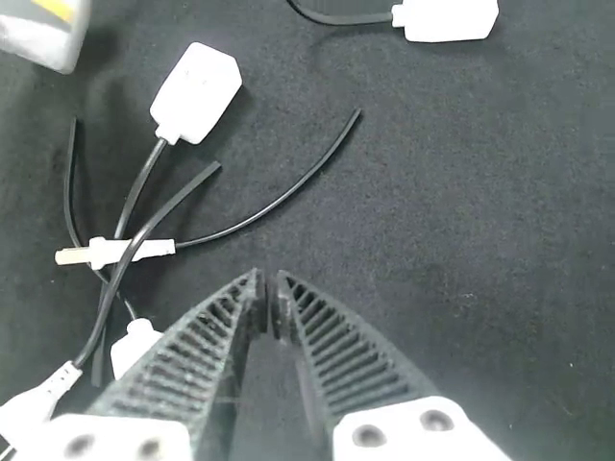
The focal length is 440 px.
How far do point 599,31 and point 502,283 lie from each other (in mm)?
169

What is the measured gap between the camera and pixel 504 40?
25.6cm

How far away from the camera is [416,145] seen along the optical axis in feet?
0.779

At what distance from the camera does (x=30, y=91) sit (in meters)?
0.258

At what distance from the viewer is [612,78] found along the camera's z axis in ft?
0.806

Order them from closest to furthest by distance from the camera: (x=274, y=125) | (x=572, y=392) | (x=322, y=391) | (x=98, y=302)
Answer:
(x=322, y=391) < (x=572, y=392) < (x=98, y=302) < (x=274, y=125)

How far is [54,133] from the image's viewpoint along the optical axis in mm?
249

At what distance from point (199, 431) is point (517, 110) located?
235 millimetres

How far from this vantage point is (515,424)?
0.193 m

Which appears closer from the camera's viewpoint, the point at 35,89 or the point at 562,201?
the point at 562,201

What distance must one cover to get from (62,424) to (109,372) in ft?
0.466

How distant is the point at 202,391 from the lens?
3.50 inches

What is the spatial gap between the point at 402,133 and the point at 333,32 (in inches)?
3.08

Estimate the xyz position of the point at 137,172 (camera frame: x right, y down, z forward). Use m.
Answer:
(-0.089, -0.029, 0.239)

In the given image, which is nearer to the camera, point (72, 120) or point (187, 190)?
point (187, 190)

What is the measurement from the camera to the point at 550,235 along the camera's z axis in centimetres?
21.9

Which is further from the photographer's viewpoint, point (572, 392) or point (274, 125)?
point (274, 125)

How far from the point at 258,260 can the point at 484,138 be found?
5.43 inches

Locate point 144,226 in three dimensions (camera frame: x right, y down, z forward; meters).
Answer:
(-0.076, 0.001, 0.213)

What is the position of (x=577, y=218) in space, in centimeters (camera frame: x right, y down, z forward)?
(13.9, -0.3, 22.1)

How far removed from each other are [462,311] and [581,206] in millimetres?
84

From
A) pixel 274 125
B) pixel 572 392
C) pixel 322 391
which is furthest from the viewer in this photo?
pixel 274 125

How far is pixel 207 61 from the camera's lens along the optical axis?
0.237 meters
